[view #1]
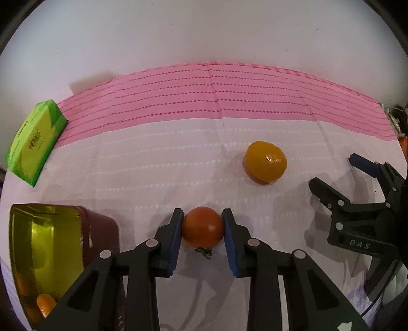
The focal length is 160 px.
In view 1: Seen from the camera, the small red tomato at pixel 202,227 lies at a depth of 9.8cm.
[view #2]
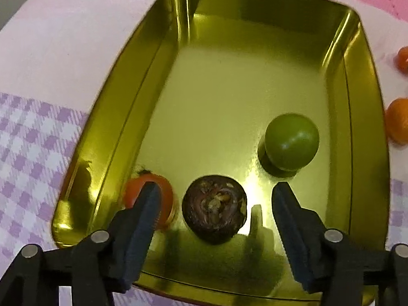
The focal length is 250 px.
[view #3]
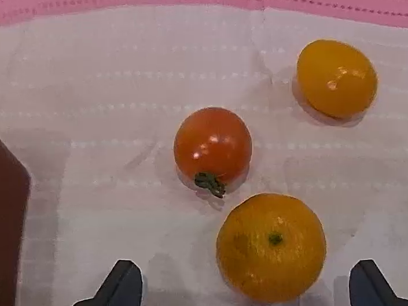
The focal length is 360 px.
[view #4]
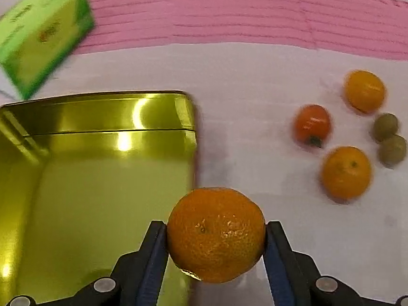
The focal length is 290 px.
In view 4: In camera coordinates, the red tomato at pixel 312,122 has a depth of 20.5cm.
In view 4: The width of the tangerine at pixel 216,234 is 3.9cm.
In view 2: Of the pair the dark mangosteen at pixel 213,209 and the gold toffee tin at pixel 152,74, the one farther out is the gold toffee tin.
